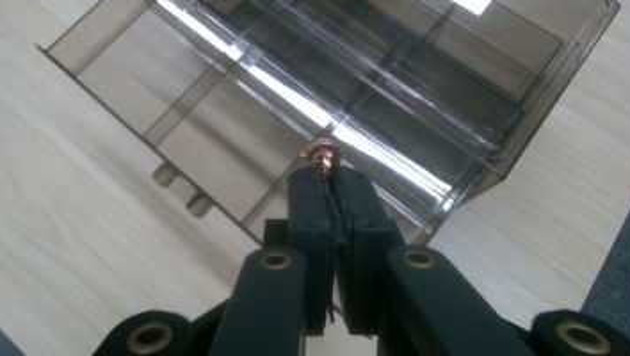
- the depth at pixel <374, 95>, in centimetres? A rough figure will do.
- 21 centimetres
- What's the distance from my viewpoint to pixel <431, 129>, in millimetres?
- 202 millimetres
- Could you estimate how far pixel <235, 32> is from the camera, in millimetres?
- 222 millimetres
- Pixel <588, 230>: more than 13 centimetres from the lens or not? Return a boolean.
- true
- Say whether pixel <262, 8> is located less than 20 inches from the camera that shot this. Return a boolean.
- true
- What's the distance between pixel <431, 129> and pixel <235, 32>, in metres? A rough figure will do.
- 0.12 metres
